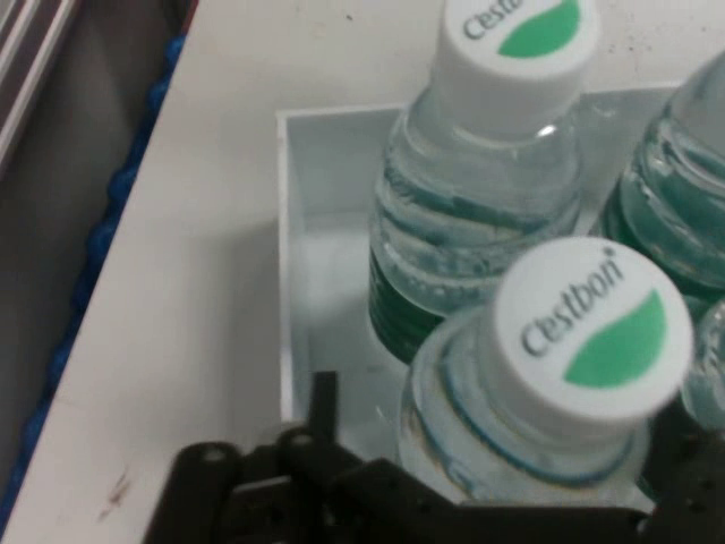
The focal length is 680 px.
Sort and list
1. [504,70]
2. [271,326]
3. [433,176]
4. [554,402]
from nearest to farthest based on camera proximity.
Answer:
1. [554,402]
2. [504,70]
3. [433,176]
4. [271,326]

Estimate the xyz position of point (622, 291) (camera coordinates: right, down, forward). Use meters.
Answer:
(0.044, 0.003, 0.116)

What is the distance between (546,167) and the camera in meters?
0.170

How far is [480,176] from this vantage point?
0.170 metres

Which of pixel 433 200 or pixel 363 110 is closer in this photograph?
pixel 433 200

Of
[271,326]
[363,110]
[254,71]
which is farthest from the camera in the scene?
[254,71]

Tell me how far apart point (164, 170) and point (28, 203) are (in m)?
0.203

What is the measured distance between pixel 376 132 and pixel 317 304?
86 millimetres

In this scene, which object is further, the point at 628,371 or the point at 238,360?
the point at 238,360

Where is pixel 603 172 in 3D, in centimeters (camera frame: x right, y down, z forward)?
(11.5, -4.7, 33.1)

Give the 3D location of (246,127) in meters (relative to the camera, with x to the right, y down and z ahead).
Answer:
(-0.064, -0.078, 0.374)

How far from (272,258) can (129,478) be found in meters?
0.118

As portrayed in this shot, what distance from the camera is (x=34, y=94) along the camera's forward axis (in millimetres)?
487

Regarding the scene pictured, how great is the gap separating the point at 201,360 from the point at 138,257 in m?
0.066

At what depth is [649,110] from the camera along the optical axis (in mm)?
293

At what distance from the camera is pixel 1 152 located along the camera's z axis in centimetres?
45.6

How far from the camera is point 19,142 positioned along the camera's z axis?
1.598 ft

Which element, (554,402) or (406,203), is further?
(406,203)

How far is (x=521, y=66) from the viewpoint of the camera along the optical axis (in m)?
0.134

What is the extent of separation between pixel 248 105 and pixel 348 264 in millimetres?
116

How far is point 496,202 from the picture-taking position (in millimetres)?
177

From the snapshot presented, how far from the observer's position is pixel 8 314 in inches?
19.74

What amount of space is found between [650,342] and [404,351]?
14.5 cm
